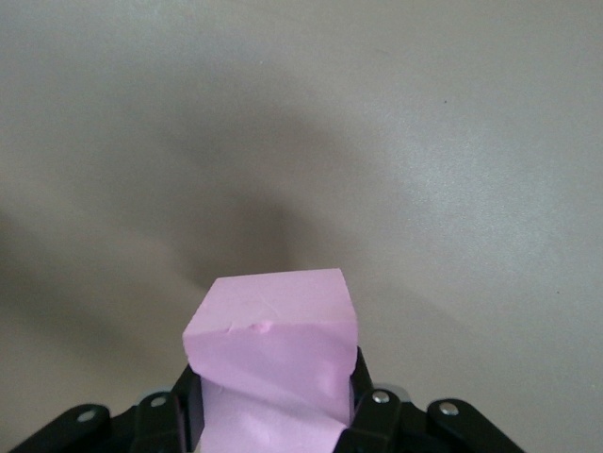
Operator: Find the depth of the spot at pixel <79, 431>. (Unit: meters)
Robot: About 0.097 m.
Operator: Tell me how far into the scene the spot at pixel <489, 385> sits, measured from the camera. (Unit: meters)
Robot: About 0.262 m.
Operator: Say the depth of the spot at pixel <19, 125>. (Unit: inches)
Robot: Depth: 10.4 in.
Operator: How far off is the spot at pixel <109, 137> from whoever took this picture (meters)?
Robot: 0.259 m from the camera.
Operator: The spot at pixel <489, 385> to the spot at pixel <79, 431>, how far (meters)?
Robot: Estimated: 0.262 m.
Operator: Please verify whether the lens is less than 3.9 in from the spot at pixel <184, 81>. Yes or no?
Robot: no
